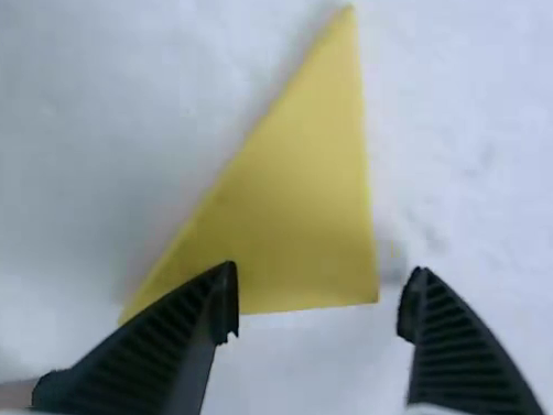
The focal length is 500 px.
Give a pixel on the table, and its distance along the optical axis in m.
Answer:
[64, 107], 0.109 m

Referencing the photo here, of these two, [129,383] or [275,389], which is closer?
[129,383]

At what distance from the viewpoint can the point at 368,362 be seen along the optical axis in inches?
5.52

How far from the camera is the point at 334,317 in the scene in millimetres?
134

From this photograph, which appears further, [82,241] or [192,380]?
[82,241]

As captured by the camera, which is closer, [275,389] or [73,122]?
[73,122]

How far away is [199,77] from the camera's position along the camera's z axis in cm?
10.5

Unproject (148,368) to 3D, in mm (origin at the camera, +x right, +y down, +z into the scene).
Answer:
(-23, 29, 90)

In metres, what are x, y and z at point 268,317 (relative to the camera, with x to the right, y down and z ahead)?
(-0.002, 0.030, 0.135)

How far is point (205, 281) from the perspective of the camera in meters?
0.115

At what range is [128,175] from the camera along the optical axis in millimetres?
117

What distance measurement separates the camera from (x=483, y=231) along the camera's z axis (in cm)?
11.9

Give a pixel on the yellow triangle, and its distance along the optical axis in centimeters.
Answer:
[305,205], 11.8 centimeters

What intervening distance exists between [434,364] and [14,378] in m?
0.125

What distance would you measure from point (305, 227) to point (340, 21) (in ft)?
0.156

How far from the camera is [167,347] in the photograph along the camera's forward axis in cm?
9.5

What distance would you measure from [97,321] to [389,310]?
0.081 meters

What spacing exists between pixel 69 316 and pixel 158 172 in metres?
0.054

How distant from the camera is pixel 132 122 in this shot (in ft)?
0.362
